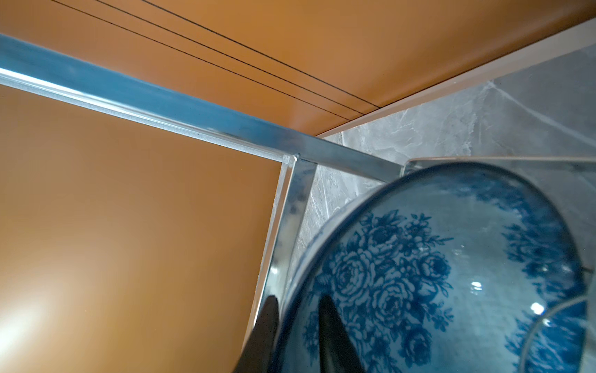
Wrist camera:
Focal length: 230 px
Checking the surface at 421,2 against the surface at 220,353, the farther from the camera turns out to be the surface at 220,353.
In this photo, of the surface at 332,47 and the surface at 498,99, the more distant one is the surface at 332,47.
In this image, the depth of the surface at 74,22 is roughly 287mm.
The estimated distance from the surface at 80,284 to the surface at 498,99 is 804mm.
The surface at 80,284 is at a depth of 555mm.
